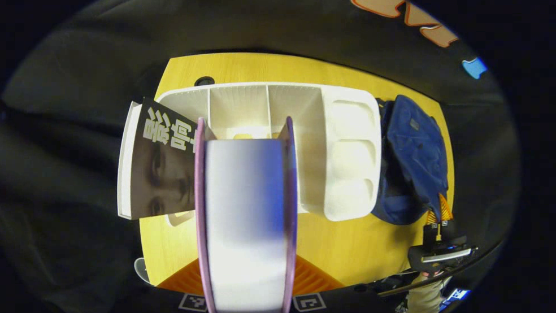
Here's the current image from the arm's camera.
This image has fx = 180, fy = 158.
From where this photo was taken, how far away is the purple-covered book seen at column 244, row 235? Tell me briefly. Around 6.6 cm.
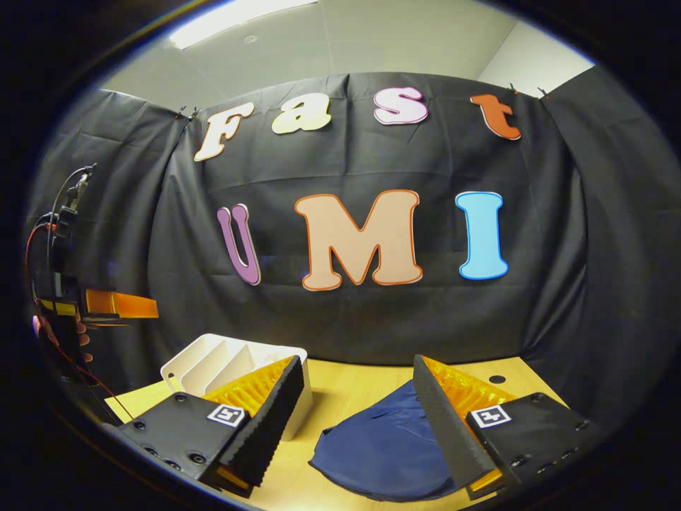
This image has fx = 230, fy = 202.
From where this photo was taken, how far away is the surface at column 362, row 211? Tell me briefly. Around 64.7 cm.
